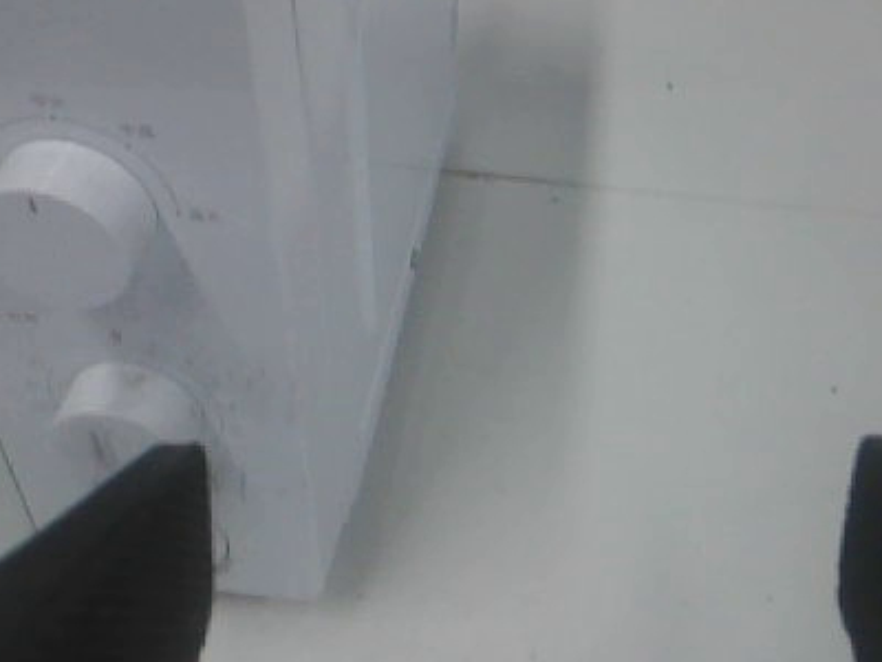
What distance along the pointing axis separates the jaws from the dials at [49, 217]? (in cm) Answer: The dials at [49, 217] lies ahead of the gripper tips, along the gripper axis, by 13.5 cm.
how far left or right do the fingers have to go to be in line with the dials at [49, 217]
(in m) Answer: The sideways correction needed to align the end effector with the dials at [49, 217] is 0.105 m left.
